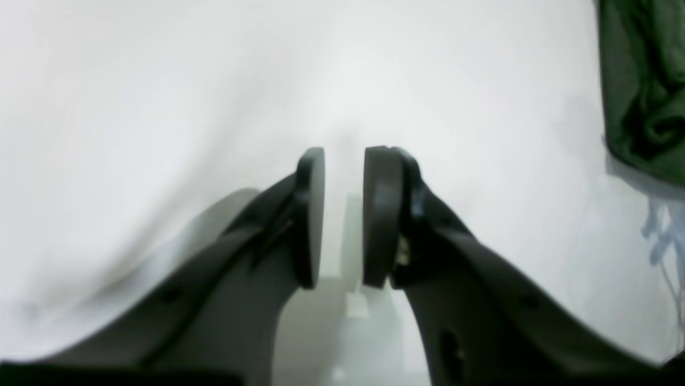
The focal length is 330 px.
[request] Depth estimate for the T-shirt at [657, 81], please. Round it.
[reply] Approximately 25 centimetres
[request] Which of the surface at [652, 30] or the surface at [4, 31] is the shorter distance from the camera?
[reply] The surface at [4, 31]
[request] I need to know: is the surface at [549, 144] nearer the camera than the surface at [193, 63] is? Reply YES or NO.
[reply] NO
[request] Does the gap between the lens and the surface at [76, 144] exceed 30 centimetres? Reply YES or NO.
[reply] NO
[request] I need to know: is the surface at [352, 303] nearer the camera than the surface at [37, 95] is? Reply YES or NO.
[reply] NO
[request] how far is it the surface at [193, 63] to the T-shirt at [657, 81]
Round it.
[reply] Approximately 34 centimetres
